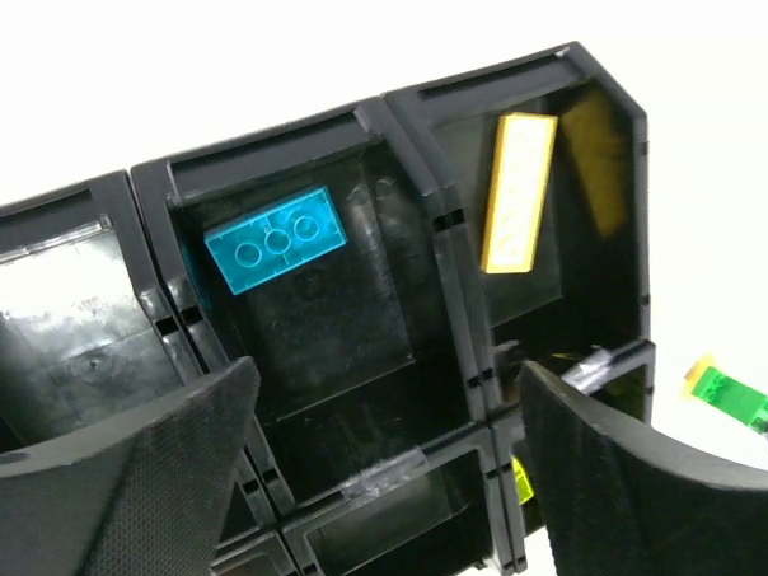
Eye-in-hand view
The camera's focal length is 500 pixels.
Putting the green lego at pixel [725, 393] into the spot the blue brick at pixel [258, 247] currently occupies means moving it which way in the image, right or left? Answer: Left.
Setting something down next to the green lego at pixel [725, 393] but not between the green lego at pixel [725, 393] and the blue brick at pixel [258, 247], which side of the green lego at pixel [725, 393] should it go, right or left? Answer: Right.
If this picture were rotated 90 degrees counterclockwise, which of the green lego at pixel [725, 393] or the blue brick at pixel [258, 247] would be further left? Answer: The blue brick.
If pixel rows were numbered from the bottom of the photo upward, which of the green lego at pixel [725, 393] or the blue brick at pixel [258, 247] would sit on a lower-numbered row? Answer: The green lego.
